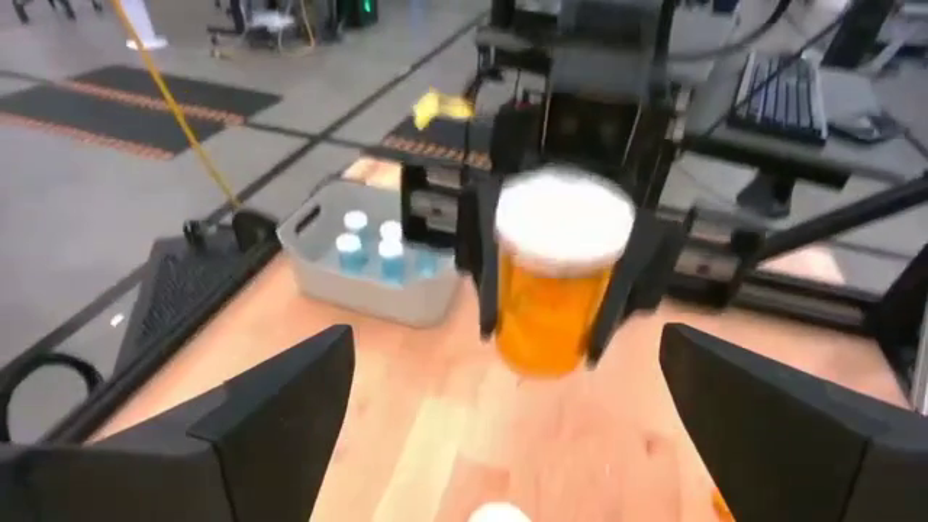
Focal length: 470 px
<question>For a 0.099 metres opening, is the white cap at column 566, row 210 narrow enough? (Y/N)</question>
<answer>Y</answer>
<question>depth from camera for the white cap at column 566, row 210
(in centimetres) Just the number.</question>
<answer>15.6</answer>
